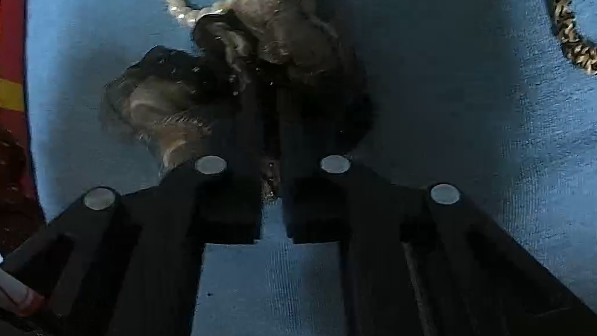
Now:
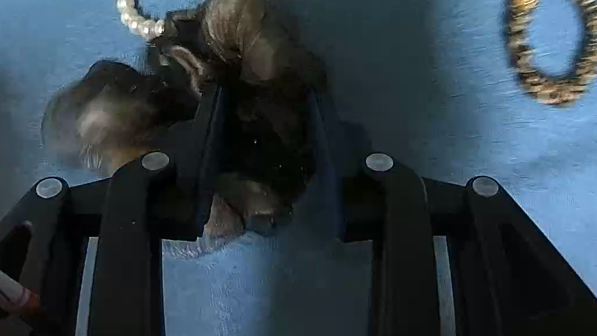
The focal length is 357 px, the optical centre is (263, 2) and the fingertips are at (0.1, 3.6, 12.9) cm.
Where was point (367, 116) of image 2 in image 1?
[411, 95]
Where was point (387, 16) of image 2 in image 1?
out of view
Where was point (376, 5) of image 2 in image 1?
out of view
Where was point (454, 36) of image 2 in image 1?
[497, 5]
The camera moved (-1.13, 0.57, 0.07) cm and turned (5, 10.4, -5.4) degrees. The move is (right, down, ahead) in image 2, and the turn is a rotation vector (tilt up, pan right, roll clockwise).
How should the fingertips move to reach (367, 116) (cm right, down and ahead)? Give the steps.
Same point in image 1: (411, 95)
Lens distortion: too large to triangulate
Depth by eye ≈ 13.5 cm
Right of the camera ≈ 4.2 cm
Down from the camera ≈ 4.6 cm
From the fingertips = (right, down, depth) - fingertips = (4.2, 4.6, 13.5) - (0.1, 3.6, 12.9) = (4.1, 1.0, 0.6) cm
Between the fingers? maybe
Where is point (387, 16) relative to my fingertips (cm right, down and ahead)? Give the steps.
Same point in image 1: out of view, so can't triangulate
Depth by eye ≈ 14.9 cm
Right of the camera ≈ 5.4 cm
Down from the camera ≈ 0.6 cm
From the fingertips = (right, down, depth) - fingertips = (5.4, 0.6, 14.9) - (0.1, 3.6, 12.9) = (5.3, -3.0, 2.0) cm
Between the fingers? no
